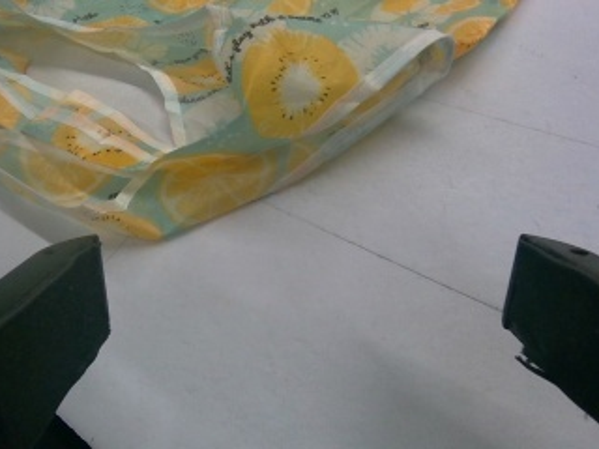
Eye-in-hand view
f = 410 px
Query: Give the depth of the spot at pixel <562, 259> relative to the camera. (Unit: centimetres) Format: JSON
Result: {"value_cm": 8.0}
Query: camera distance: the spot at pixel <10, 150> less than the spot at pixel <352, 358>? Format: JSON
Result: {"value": false}
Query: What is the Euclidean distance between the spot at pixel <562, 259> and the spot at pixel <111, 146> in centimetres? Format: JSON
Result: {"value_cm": 16.8}
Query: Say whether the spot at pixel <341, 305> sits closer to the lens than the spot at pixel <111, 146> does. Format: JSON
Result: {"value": true}
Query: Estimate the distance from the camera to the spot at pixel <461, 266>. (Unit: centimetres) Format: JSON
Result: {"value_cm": 15.3}
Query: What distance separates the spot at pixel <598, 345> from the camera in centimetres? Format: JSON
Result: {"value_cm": 7.3}
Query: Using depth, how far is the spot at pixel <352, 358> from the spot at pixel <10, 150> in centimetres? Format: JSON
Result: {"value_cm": 18.7}
